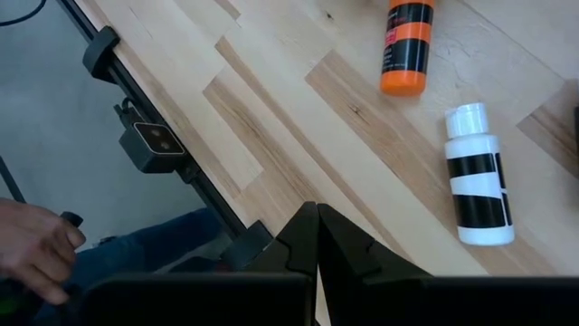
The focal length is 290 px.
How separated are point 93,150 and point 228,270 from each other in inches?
61.95

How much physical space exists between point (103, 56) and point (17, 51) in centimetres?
205.9

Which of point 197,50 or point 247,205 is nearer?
point 247,205

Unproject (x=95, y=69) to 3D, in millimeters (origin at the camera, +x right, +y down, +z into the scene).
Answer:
(-243, -118, 362)

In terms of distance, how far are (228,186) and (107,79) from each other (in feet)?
0.75

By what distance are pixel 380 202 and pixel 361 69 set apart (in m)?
0.12

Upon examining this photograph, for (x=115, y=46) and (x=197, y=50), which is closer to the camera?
(x=197, y=50)

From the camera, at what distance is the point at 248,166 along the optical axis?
296 millimetres

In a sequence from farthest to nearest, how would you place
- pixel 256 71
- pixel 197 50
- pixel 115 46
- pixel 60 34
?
pixel 60 34 → pixel 115 46 → pixel 197 50 → pixel 256 71

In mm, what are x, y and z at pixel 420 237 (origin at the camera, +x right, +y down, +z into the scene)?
(108, 61, 242)

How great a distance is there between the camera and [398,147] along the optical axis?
0.816 ft

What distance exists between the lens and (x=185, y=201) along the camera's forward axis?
1.32 m

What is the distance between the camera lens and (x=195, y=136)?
1.042 feet

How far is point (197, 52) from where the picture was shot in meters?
0.32

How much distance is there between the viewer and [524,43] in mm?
219

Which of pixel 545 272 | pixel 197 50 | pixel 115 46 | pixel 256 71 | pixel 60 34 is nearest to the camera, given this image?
pixel 545 272

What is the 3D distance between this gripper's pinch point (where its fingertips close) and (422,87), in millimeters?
162

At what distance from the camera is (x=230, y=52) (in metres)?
0.30

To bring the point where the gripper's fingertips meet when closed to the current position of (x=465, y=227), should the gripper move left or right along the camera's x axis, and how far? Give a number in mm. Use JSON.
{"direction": "right", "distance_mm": 115}

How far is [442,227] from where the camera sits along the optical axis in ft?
0.78

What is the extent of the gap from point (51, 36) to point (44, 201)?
0.94 meters

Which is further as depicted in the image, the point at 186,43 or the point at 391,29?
the point at 186,43

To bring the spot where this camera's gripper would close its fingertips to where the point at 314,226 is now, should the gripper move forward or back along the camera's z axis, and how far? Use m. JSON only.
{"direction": "back", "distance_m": 0.026}

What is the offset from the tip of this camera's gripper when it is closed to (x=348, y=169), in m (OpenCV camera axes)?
(0.042, -0.013, 0.153)

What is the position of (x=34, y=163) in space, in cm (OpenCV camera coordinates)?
(-148.6, -0.3, 168.9)

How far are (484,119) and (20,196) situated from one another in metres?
2.33

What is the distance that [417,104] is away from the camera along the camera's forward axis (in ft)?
0.80
